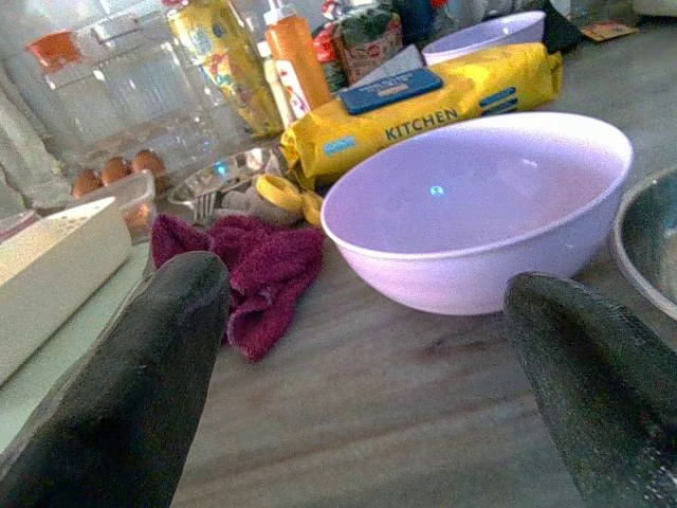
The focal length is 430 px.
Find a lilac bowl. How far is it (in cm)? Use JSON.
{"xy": [473, 203], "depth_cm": 24.2}
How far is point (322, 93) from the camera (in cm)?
50.6
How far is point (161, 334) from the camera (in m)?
0.066
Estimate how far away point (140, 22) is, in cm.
61.9
